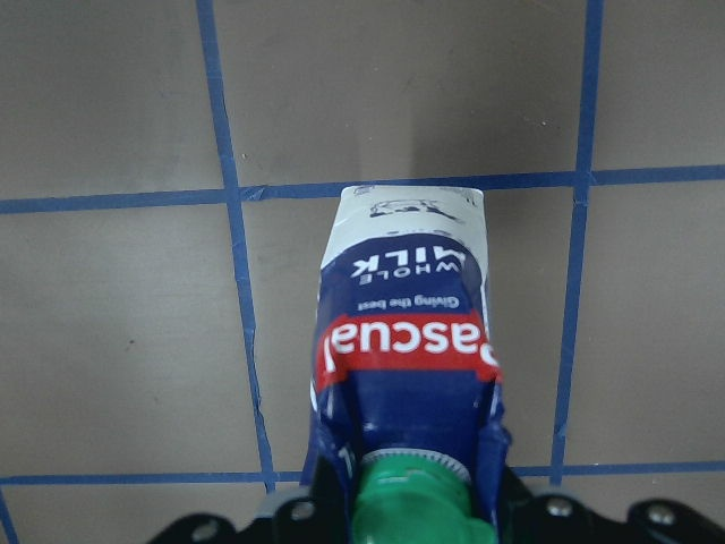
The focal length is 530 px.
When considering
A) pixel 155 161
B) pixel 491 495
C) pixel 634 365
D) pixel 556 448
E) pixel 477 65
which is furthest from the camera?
pixel 556 448

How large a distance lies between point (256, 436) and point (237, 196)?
0.198 metres

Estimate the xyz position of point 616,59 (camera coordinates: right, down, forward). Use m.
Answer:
(0.156, -0.132, 0.326)

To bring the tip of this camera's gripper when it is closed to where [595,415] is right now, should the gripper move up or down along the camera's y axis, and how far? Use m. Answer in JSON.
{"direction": "down", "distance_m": 0.054}

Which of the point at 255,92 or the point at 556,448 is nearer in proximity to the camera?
the point at 255,92

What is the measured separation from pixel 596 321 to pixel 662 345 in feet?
0.178

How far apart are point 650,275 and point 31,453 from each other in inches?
20.19

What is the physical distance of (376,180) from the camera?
357mm

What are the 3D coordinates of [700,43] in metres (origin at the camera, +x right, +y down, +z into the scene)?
(0.206, -0.140, 0.321)

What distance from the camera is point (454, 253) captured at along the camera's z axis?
0.555ft

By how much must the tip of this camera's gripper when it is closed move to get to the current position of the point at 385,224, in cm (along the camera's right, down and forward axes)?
(-0.4, -7.5, 3.7)

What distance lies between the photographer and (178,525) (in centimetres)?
10.6

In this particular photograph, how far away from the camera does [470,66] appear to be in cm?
33.1

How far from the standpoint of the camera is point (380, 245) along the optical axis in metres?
0.178

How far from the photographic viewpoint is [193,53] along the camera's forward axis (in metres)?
0.334

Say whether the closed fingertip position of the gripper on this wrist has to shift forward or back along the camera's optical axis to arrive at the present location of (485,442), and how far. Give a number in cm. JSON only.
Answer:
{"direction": "back", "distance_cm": 2.9}

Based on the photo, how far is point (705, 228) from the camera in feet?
1.180

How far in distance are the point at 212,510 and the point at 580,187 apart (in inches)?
15.59

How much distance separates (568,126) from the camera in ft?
1.118

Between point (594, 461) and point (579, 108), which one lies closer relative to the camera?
point (579, 108)

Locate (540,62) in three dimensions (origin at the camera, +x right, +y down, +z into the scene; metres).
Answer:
(0.110, -0.131, 0.329)

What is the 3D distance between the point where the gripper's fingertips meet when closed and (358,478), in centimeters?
3.3

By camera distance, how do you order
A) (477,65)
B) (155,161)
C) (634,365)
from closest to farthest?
(477,65), (155,161), (634,365)

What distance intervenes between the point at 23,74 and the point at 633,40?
0.389 m

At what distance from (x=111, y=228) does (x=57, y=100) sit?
0.090 m

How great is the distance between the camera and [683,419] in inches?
16.17

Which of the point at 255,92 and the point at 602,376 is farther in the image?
the point at 602,376
